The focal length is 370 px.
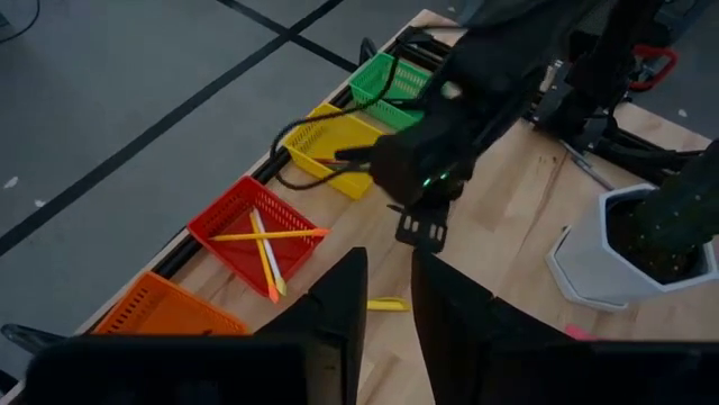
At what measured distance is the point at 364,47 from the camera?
0.74 meters

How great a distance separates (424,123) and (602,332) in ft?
1.40

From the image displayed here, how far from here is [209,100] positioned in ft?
5.79

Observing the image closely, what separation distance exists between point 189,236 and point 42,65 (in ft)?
6.50

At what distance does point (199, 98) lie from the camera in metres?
1.76

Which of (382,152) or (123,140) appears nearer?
(382,152)

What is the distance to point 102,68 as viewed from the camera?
1.81 metres

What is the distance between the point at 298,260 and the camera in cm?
51.8

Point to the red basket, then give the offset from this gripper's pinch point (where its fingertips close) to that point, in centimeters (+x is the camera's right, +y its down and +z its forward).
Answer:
[230, 230], offset (-20.2, 1.7, 42.3)

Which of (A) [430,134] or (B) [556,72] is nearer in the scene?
(A) [430,134]

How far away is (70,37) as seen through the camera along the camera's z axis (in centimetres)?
189.3

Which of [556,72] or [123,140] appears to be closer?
[556,72]

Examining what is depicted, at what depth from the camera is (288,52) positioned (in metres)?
2.00

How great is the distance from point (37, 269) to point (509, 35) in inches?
65.88

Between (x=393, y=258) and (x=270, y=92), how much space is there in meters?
1.53

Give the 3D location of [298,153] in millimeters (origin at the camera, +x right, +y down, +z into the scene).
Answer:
(-97, -80, 557)

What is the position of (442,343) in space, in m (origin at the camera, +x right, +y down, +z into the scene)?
(0.018, 0.030, 0.080)

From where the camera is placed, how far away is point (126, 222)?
141.5cm
